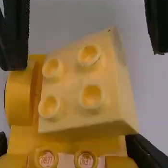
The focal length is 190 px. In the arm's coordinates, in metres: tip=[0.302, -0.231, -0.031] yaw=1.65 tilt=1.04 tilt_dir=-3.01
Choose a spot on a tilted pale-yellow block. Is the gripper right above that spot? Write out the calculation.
Tilted pale-yellow block: at (70, 82)
Spot straight below the gripper: (66, 141)
Gap right in the image ≈ 0.005 m
Gap up in the image ≈ 0.012 m
Image right, in the arm's axes = (cos(yaw), sin(yaw)) = (cos(1.65), sin(1.65)) = (-0.079, 0.997)
Image up, in the arm's axes = (-sin(yaw), cos(yaw)) = (-0.997, -0.079)
Move = gap right × image right + gap up × image up = 0.005 × (-0.079, 0.997) + 0.012 × (-0.997, -0.079) = (-0.012, 0.004) m
New position = tip + move = (0.302, -0.231) + (-0.012, 0.004) = (0.290, -0.227) m
Length of the move = √((-0.012)² + 0.004²) = 0.013 m
Lined up (within 0.02 m)? 0.013 < 0.02, so yes
